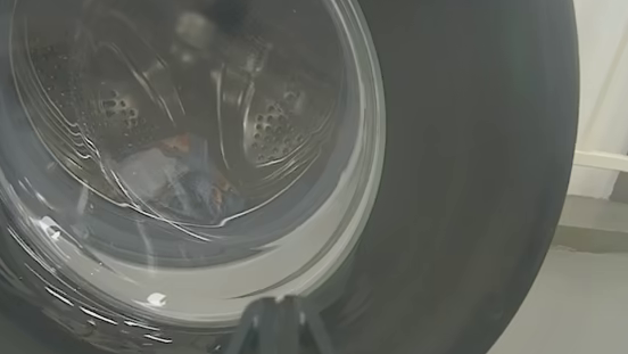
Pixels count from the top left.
[INFO] depth reading for the spot at <497, 62>: 269 mm
[INFO] camera-nearest of the spot at <520, 128> and the spot at <60, 230>: The spot at <520, 128>
[INFO] point-to-point distance the spot at <386, 254>–the spot at <497, 62>: 129 mm
[INFO] the spot at <626, 57> camera distance: 1426 mm
